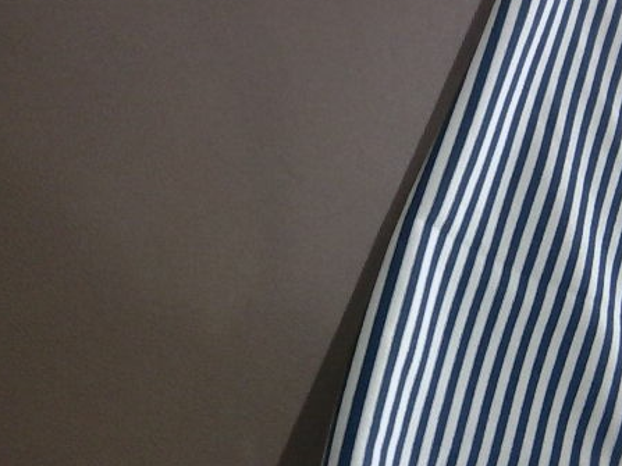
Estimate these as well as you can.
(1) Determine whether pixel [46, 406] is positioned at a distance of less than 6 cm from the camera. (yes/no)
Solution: no
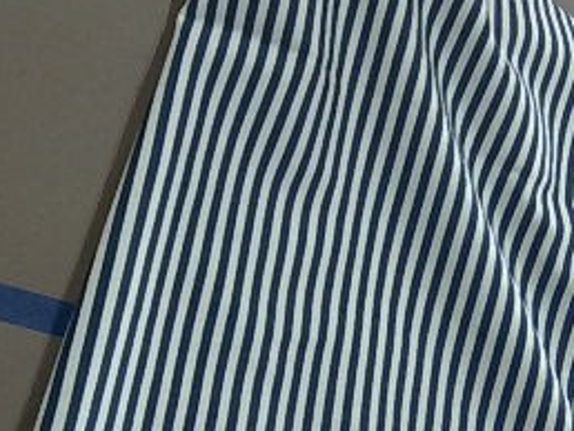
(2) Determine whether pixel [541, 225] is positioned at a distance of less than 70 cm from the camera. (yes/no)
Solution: yes
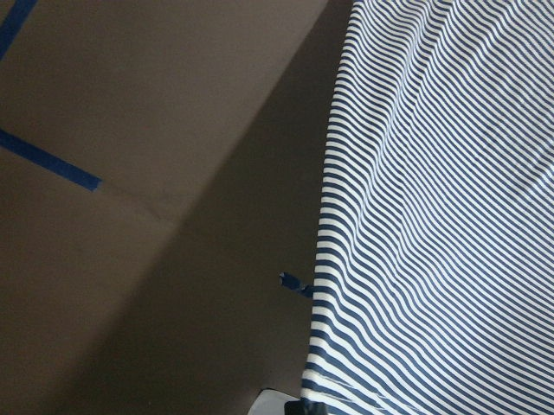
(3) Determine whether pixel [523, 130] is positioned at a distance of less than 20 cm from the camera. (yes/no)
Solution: no
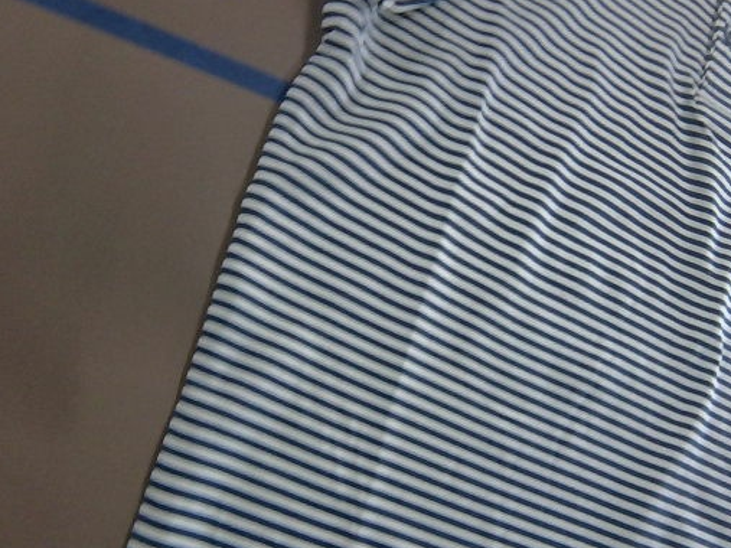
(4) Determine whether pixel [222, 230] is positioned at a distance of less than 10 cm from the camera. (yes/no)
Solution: no
